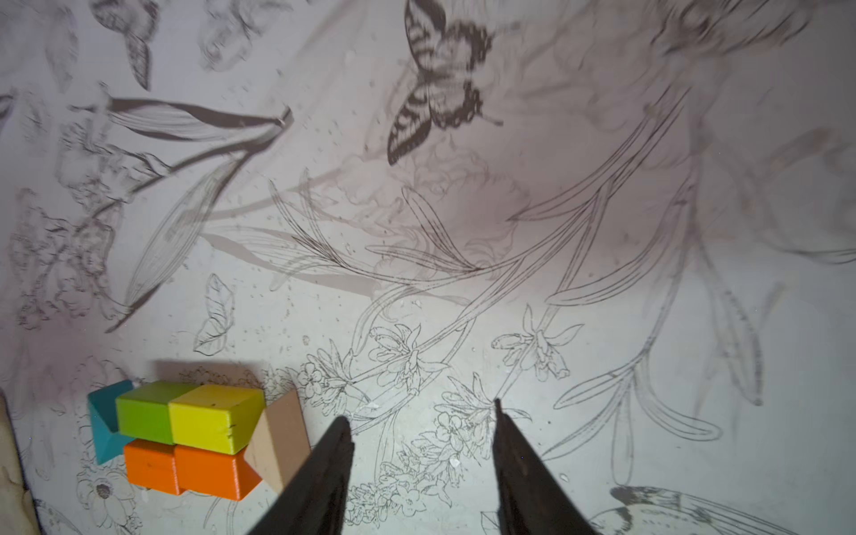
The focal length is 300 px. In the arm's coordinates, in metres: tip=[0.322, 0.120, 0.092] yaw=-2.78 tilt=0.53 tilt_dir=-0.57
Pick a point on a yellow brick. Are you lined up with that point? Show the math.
Yellow brick: pixel (215, 415)
Going straight down, the gripper lands at: (470, 350)
Error right in the picture ≈ -0.166 m
Error up in the picture ≈ -0.051 m
Picture right, in the arm's axes = (cos(yaw), sin(yaw)) = (cos(-2.78), sin(-2.78)) = (-0.935, -0.354)
Picture up, in the arm's axes = (-sin(yaw), cos(yaw)) = (0.354, -0.935)
Move = error right · picture right + error up · picture up = -0.166 · (-0.935, -0.354) + (-0.051) · (0.354, -0.935) = (0.137, 0.106) m
New position = tip + move = (0.322, 0.120) + (0.137, 0.106) = (0.459, 0.226) m
Length of the move = √(0.137² + 0.106²) = 0.173 m
Lined up (within 0.02 m)? 0.173 ≥ 0.02, so no
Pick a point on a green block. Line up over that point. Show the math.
Green block: pixel (141, 405)
Going straight down, the gripper lands at: (470, 350)
Error right in the picture ≈ -0.242 m
Error up in the picture ≈ -0.058 m
Picture right, in the arm's axes = (cos(yaw), sin(yaw)) = (cos(-2.78), sin(-2.78)) = (-0.935, -0.354)
Picture up, in the arm's axes = (-sin(yaw), cos(yaw)) = (0.354, -0.935)
Move = error right · picture right + error up · picture up = -0.242 · (-0.935, -0.354) + (-0.058) · (0.354, -0.935) = (0.206, 0.140) m
New position = tip + move = (0.322, 0.120) + (0.206, 0.140) = (0.528, 0.260) m
Length of the move = √(0.206² + 0.140²) = 0.249 m
Lined up to begin with (within 0.02 m)? 0.249 ≥ 0.02, so no
